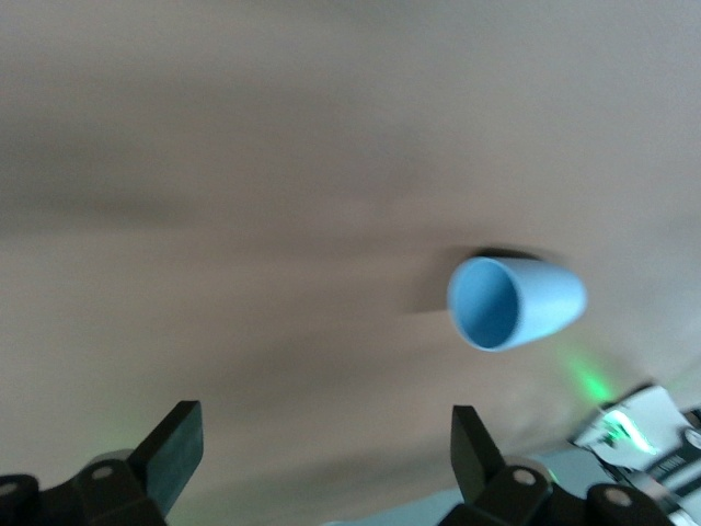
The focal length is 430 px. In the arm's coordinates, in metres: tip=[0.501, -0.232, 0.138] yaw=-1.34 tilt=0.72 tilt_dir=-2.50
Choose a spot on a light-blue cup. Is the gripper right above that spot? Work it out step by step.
Light-blue cup: pixel (507, 301)
Spot straight below the gripper: (260, 225)
Offset right in the image ≈ 0.197 m
Offset up in the image ≈ -0.122 m
Image right, in the arm's axes = (cos(yaw), sin(yaw)) = (cos(-1.34), sin(-1.34)) = (0.229, -0.973)
Image up, in the arm's axes = (-sin(yaw), cos(yaw)) = (0.973, 0.229)
Move = offset right × image right + offset up × image up = 0.197 × (0.229, -0.973) + (-0.122) × (0.973, 0.229) = (-0.074, -0.220) m
Goal = tip + move = (0.501, -0.232) + (-0.074, -0.220) = (0.427, -0.452) m
Length of the move = √((-0.074)² + (-0.220)²) = 0.232 m
Lined up (within 0.02 m)? 0.232 ≥ 0.02, so no
